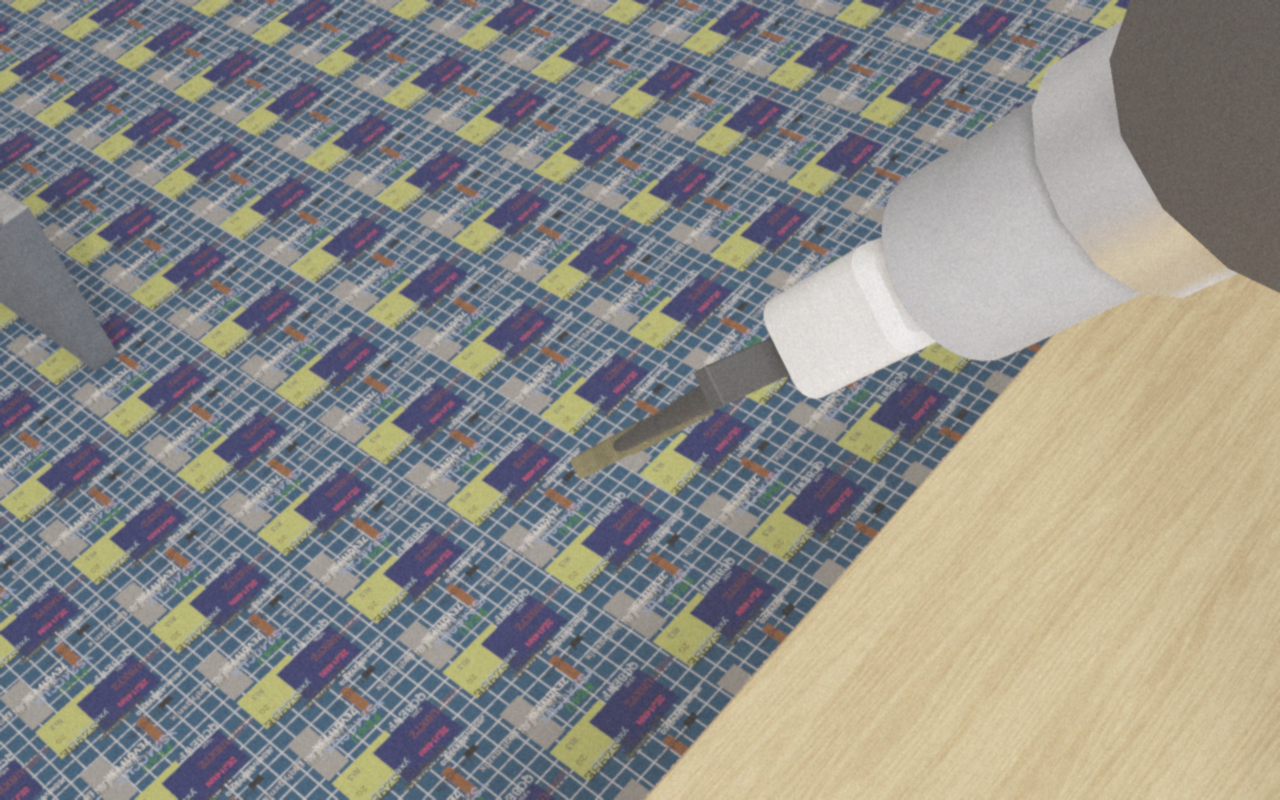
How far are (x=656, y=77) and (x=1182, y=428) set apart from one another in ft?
4.779

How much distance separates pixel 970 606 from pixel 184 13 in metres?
2.080

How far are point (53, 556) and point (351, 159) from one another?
27.97 inches

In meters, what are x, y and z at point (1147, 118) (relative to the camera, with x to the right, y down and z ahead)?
(0.096, -0.054, 0.304)

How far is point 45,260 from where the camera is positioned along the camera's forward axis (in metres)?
1.921

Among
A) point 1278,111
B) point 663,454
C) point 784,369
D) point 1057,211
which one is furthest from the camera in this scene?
point 663,454

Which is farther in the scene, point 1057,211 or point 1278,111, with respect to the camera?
point 1057,211

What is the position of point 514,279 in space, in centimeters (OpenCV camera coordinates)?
(-16.0, -15.3, 203.6)

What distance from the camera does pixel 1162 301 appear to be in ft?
3.212

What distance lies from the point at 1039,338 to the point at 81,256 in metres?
2.039

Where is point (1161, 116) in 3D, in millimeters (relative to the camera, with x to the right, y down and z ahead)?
(98, -53, 301)

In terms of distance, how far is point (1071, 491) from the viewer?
898 millimetres

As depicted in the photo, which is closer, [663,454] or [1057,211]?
[1057,211]

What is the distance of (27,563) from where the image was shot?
6.092 feet

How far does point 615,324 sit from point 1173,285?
1623mm

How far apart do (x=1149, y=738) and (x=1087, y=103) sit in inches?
21.44

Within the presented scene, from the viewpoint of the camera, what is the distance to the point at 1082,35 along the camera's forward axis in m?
2.165

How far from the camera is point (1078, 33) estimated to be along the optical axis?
7.118 feet

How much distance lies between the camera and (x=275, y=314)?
81.42 inches

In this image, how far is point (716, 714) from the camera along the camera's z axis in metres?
1.575

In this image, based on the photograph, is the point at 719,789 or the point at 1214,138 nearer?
the point at 1214,138

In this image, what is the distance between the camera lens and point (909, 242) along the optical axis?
374 millimetres

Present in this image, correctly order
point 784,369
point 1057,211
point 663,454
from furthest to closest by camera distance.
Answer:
point 663,454 → point 784,369 → point 1057,211
